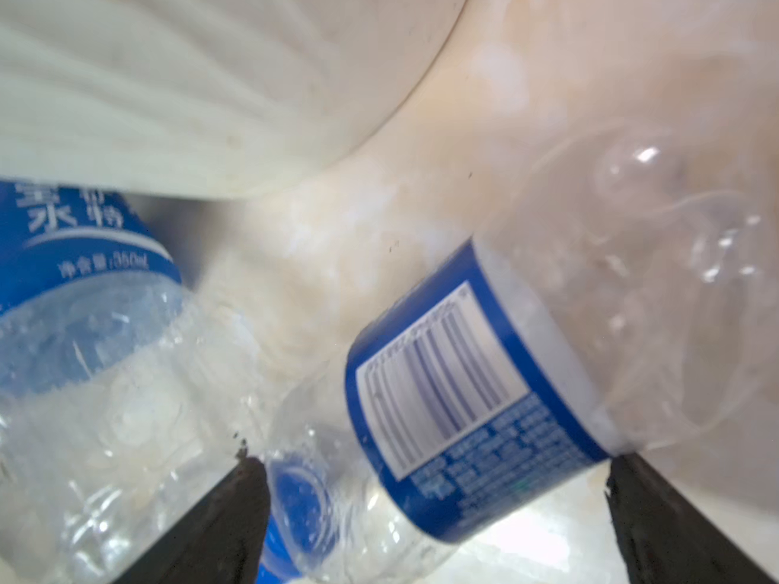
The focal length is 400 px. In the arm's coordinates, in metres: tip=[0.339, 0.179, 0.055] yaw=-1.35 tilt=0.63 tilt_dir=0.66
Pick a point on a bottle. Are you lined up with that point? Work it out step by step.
Bottle: at (111, 376)
Where the gripper would land if lowered vertically: (432, 474)
Gap right in the picture ≈ -0.094 m
Gap up in the picture ≈ 0.017 m
Picture right, in the arm's axes = (cos(yaw), sin(yaw)) = (cos(-1.35), sin(-1.35)) = (0.219, -0.976)
Picture up, in the arm's axes = (-sin(yaw), cos(yaw)) = (0.976, 0.219)
Move = gap right × picture right + gap up × picture up = -0.094 × (0.219, -0.976) + 0.017 × (0.976, 0.219) = (-0.004, 0.095) m
Goal = tip + move = (0.339, 0.179) + (-0.004, 0.095) = (0.335, 0.274) m
Length of the move = √((-0.004)² + 0.095²) = 0.095 m
Lined up (within 0.02 m)? 0.095 ≥ 0.02, so no
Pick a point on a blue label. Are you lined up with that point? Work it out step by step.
Blue label: at (471, 435)
Where the gripper would land if lowered vertically: (432, 474)
Gap right in the picture ≈ 0.012 m
Gap up in the picture ≈ 0.013 m
Picture right, in the arm's axes = (cos(yaw), sin(yaw)) = (cos(-1.35), sin(-1.35)) = (0.219, -0.976)
Picture up, in the arm's axes = (-sin(yaw), cos(yaw)) = (0.976, 0.219)
Move = gap right × picture right + gap up × picture up = 0.012 × (0.219, -0.976) + 0.013 × (0.976, 0.219) = (0.015, -0.009) m
Goal = tip + move = (0.339, 0.179) + (0.015, -0.009) = (0.354, 0.170) m
Length of the move = √(0.015² + (-0.009)²) = 0.017 m
Lined up (within 0.02 m)? 0.017 < 0.02, so yes
